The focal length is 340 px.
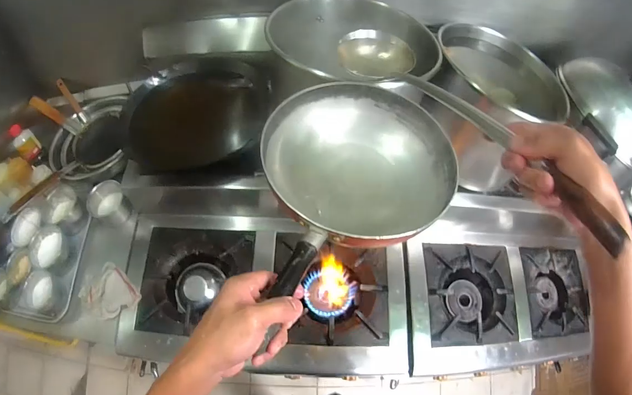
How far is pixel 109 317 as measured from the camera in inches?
28.57

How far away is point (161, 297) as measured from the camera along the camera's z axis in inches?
31.47

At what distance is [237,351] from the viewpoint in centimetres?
26.9

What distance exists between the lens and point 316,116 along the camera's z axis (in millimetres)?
551

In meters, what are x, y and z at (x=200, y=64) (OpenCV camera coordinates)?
(-0.315, -0.386, 0.876)

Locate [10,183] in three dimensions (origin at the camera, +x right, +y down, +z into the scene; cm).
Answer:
(-88.1, -8.2, 69.9)

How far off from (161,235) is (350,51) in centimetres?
71.5

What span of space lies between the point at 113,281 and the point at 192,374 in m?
0.660

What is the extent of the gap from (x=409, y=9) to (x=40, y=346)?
222.8cm

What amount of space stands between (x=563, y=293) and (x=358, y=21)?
1.085 m

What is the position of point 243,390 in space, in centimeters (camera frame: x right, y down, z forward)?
(-30.5, 83.0, 128.3)

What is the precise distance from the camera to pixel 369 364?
2.596ft

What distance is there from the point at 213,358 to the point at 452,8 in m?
1.055

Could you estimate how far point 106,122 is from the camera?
3.126 ft

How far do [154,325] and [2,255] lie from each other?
0.558 metres

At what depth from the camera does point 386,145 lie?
0.524 metres

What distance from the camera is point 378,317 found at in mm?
822

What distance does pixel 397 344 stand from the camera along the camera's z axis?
0.792m
